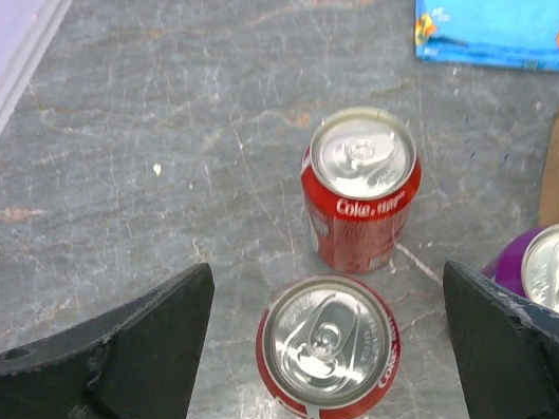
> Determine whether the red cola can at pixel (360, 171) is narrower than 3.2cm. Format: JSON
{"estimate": false}
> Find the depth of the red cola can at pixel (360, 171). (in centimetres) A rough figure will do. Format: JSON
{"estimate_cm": 21}
